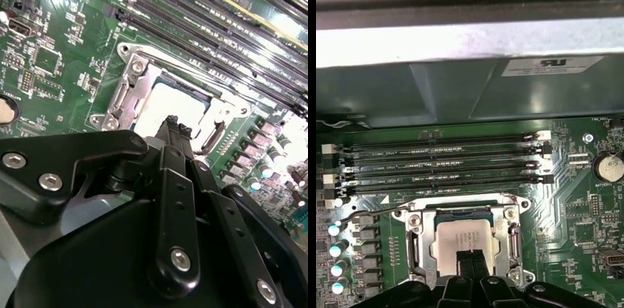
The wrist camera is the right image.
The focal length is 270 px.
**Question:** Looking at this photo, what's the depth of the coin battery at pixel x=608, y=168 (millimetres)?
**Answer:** Roughly 201 millimetres from the viewpoint.

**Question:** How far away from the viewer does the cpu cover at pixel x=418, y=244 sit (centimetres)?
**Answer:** Close to 18.7 centimetres.

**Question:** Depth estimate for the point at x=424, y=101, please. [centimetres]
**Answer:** I'd estimate 13.3 centimetres.

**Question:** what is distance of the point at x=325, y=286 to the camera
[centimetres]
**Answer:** It's roughly 18.5 centimetres from the lens.

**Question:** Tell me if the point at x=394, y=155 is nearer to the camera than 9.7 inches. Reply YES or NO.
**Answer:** YES.

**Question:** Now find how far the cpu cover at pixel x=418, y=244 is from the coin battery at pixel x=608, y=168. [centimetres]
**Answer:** Close to 15.0 centimetres.

